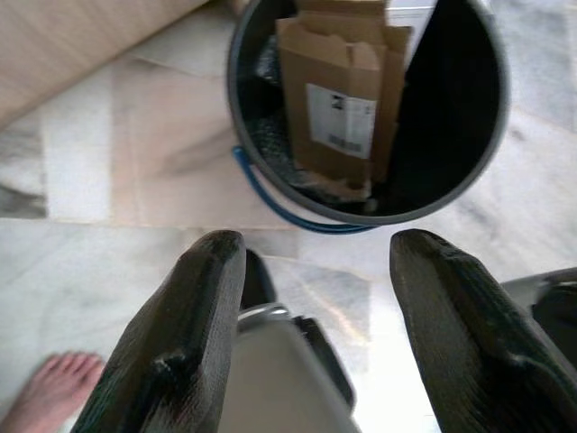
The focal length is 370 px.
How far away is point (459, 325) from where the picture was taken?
0.07m

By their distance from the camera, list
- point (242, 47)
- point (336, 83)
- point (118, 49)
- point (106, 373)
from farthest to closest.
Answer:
point (118, 49)
point (336, 83)
point (242, 47)
point (106, 373)

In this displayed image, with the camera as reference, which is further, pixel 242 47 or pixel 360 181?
pixel 360 181

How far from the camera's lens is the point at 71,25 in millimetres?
448

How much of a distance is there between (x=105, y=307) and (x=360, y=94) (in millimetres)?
509

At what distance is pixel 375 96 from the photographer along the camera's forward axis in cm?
41.1

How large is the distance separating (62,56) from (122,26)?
0.09 metres

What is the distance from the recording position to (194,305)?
0.210 ft

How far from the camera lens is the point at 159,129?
622mm

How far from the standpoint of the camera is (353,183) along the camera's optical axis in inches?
22.31

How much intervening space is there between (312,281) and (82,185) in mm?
413

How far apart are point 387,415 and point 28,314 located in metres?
0.61

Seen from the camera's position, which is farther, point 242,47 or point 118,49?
point 118,49

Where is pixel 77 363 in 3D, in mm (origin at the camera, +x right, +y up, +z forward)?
(-336, -235, 580)

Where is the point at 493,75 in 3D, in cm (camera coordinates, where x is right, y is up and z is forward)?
(21.1, 14.6, 37.9)

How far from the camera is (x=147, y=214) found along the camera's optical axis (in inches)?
24.09

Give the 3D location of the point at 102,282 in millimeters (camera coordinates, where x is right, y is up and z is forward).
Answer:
(-308, -110, 599)

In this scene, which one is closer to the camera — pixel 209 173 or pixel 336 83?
pixel 336 83

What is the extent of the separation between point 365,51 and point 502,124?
0.16 meters

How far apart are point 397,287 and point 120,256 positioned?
592 millimetres

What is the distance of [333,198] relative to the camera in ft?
1.94

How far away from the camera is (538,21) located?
2.249 feet

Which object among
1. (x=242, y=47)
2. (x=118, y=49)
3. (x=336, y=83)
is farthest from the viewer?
(x=118, y=49)
